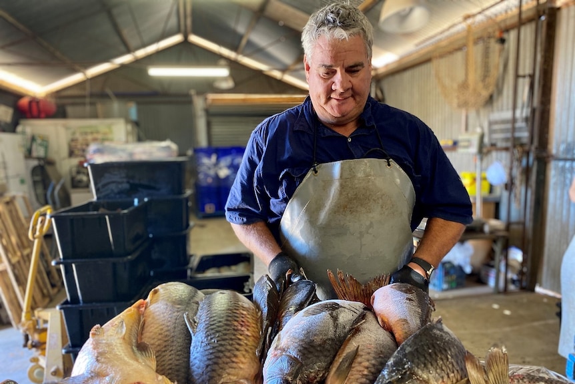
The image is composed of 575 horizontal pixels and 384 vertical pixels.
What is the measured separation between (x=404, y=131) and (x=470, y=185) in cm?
371

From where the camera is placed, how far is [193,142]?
11984 millimetres

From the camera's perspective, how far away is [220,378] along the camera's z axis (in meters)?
0.79

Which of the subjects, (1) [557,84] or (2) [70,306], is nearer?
(2) [70,306]

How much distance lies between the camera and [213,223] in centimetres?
884

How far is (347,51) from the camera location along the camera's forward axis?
4.14 feet

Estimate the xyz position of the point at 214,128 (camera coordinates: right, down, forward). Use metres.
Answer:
(-2.18, -1.89, 10.80)

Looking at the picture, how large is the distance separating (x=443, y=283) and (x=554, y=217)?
1445mm

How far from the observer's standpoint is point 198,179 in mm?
8977

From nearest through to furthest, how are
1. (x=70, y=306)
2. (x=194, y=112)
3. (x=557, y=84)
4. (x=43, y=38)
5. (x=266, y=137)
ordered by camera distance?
(x=266, y=137)
(x=70, y=306)
(x=557, y=84)
(x=43, y=38)
(x=194, y=112)

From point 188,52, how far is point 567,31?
10764mm

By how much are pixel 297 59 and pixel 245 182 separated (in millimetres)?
8520

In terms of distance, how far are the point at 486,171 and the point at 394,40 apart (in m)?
3.13

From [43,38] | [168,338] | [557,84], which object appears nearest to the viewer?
[168,338]

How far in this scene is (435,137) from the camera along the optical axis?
1.54 m

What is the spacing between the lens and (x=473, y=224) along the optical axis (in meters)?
4.28

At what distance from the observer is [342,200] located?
1.46 m

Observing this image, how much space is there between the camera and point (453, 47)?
5340 mm

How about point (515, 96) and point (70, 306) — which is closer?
point (70, 306)

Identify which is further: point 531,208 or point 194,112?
point 194,112

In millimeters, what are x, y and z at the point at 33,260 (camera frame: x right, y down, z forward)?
(-2115, 571, 3006)

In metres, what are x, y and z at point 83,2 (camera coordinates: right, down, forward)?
(-3.70, -3.44, 6.57)

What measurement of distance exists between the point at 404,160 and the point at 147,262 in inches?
83.4
